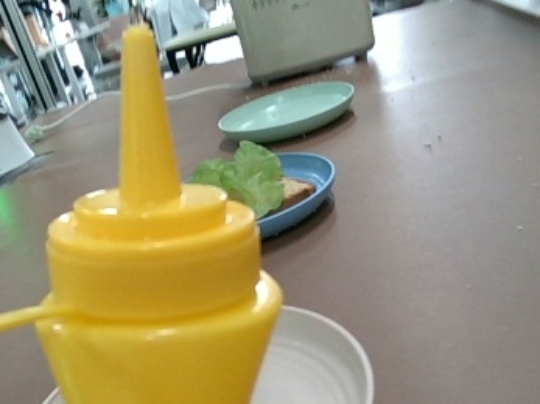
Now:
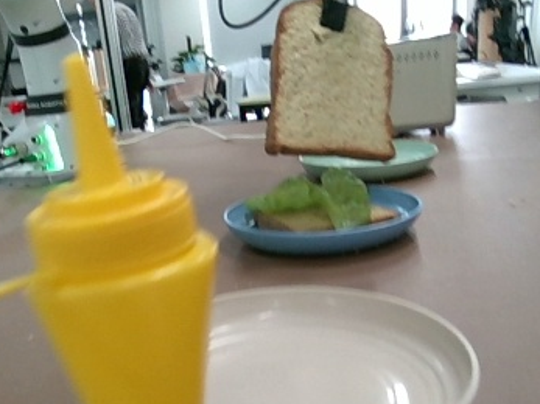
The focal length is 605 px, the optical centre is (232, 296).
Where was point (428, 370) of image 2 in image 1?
[336, 383]
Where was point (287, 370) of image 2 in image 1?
hidden
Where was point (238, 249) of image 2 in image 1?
hidden
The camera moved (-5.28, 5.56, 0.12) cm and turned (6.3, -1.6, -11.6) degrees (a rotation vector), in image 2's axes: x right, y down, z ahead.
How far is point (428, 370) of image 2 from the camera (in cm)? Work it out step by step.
Match in image 1: (336, 383)
Lens distortion: small
With the camera's turn undone = (336, 383) rotated by (-6.3, 1.6, 11.6) degrees = (329, 474)
Parallax in y = 474 - 370 = 104 px
Pixels from centre = 474 - 296 = 178 px
Depth = (focal length * move down - pixels from centre * move ahead) / parallax = (605 * 5.56 - 178 * 0.12) / 104 = (3363.8 - 21.36) / 104 = 3342.44 / 104 = 32.1 cm
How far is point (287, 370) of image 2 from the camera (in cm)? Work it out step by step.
Match in image 1: hidden, so can't triangulate
Depth by eye ≈ 34.5 cm
